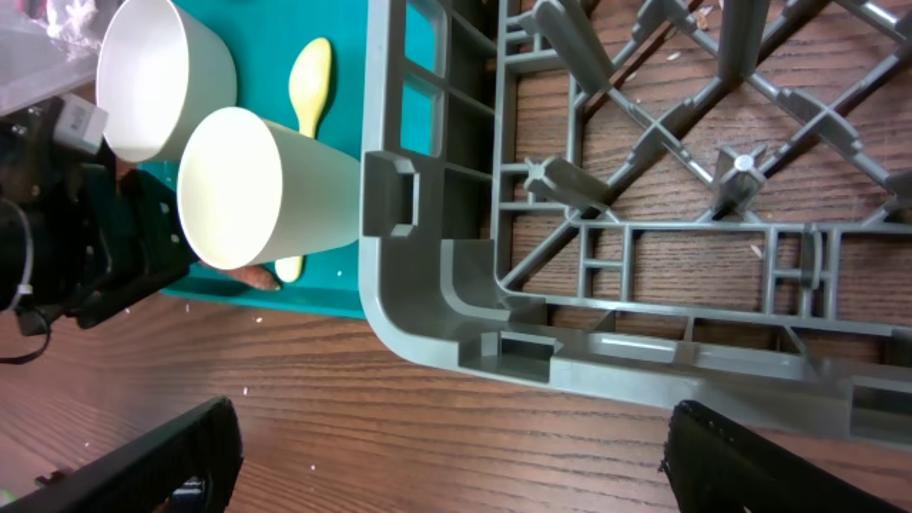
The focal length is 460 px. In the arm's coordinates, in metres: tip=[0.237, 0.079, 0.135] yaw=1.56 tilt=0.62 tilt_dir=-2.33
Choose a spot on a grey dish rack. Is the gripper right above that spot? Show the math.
Grey dish rack: at (456, 298)
Going straight down, the gripper lands at: (527, 369)
Error right in the picture ~ -0.043 m
Error up in the picture ~ 0.015 m
Picture right, in the arm's axes = (cos(yaw), sin(yaw)) = (cos(1.56), sin(1.56)) = (0.011, 1.000)
Picture up, in the arm's axes = (-sin(yaw), cos(yaw)) = (-1.000, 0.011)
Move = error right * picture right + error up * picture up = -0.043 * (0.011, 1.000) + 0.015 * (-1.000, 0.011) = (-0.015, -0.043) m
Goal = tip + move = (0.237, 0.079) + (-0.015, -0.043) = (0.222, 0.036) m
Length of the move = sqrt((-0.015)**2 + (-0.043)**2) = 0.046 m
Lined up (within 0.02 m)? 0.046 >= 0.02, so no
